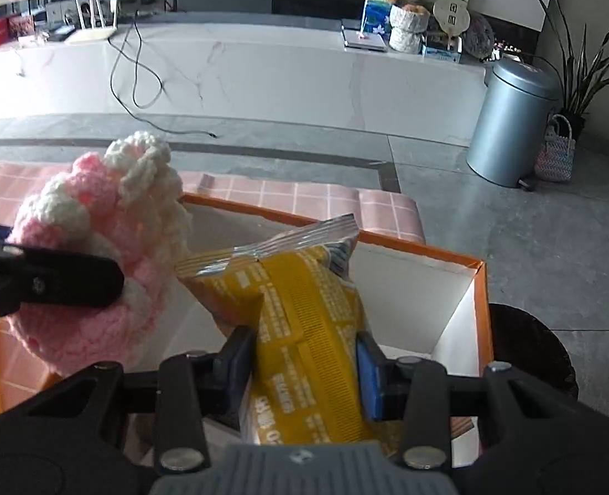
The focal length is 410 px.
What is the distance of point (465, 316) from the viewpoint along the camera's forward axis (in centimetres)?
25.3

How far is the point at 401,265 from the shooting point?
0.265 m

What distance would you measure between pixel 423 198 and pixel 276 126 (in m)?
0.592

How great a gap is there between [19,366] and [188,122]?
1306mm

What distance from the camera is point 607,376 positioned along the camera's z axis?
2.542 ft

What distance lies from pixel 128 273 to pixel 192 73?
1.396 meters

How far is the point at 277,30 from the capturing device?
139.2cm

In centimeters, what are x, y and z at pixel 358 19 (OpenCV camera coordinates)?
(21.4, -89.8, 145.0)

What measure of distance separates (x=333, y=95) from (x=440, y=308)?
125.1cm

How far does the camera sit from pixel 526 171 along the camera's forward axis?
4.245 ft

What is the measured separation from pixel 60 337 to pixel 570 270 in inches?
49.47

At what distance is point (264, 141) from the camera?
137.5cm

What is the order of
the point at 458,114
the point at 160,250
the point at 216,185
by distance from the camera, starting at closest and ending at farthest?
the point at 160,250 < the point at 216,185 < the point at 458,114

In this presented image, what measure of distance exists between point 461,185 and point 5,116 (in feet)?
6.281

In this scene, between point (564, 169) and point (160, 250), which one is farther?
point (564, 169)

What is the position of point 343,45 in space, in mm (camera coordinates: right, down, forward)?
(136, -712, 1332)

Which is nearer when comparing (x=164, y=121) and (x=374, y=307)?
(x=374, y=307)

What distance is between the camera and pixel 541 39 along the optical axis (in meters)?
1.365

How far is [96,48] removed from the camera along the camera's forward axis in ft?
4.148

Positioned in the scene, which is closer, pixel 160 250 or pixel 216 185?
pixel 160 250

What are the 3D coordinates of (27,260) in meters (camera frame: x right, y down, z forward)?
(-0.085, 0.004, 0.106)

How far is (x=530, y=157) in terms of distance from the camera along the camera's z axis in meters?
1.241

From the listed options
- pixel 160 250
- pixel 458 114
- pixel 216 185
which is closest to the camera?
pixel 160 250
